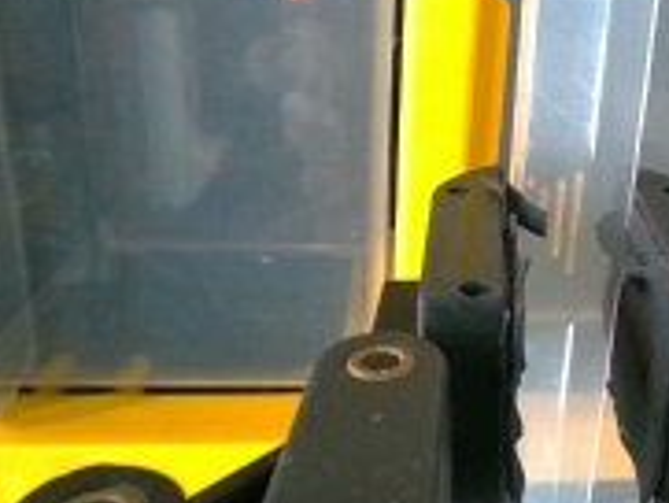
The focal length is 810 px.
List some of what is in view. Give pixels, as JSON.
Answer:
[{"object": "clear plastic drawer", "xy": [589, 138]}]

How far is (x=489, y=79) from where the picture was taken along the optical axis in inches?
5.13

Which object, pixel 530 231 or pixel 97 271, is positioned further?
pixel 97 271

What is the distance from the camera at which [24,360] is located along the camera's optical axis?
16.4 centimetres

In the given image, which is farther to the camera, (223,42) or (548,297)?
(223,42)

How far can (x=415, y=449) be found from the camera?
6.2cm

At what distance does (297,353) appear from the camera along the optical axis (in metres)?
0.163

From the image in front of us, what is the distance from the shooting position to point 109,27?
0.141 m

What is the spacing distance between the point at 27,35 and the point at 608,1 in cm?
10.0

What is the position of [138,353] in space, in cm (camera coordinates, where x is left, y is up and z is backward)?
(3.6, -1.9, -16.5)

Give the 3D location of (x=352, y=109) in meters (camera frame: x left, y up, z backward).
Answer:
(-0.004, 0.025, -0.142)

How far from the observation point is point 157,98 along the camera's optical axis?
0.476ft

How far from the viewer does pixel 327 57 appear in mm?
139

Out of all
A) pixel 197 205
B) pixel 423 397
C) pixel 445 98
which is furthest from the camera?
pixel 197 205

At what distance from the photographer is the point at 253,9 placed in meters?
0.137

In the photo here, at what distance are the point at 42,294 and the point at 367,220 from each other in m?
0.061
